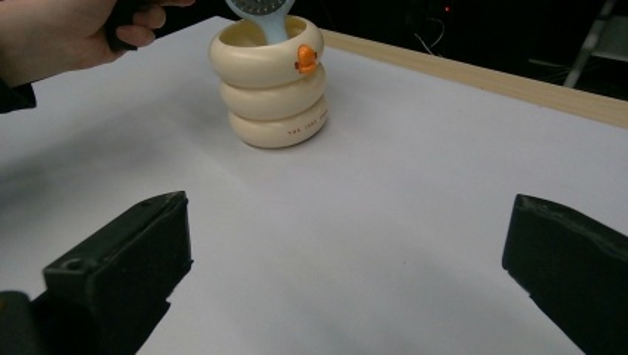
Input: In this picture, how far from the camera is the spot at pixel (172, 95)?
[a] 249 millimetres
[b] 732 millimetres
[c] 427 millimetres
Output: [c] 427 millimetres
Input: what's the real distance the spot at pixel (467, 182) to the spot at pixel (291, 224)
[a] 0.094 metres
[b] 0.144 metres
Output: [b] 0.144 metres
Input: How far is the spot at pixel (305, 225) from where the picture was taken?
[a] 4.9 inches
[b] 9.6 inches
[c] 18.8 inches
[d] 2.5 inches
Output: [b] 9.6 inches
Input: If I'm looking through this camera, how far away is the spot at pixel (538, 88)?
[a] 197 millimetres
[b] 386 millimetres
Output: [b] 386 millimetres
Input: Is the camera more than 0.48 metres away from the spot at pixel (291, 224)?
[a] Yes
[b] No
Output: [b] No
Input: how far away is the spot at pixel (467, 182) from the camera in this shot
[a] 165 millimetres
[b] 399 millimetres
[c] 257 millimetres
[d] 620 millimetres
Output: [c] 257 millimetres
